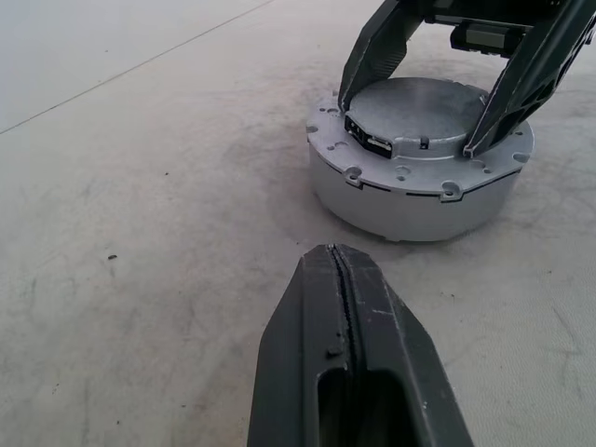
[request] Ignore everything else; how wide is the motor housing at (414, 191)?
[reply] 8.2 cm
